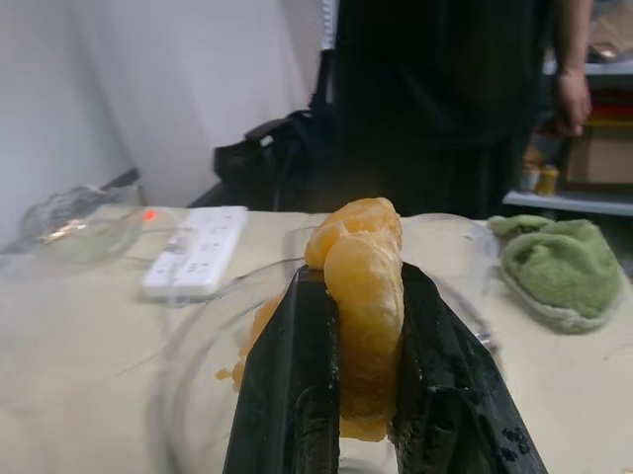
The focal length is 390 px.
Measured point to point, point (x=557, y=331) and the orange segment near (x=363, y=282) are 14.5 inches apart.
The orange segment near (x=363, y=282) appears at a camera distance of 2.7 inches.
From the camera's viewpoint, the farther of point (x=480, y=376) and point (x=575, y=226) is point (x=575, y=226).
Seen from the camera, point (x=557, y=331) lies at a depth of 13.9 inches.
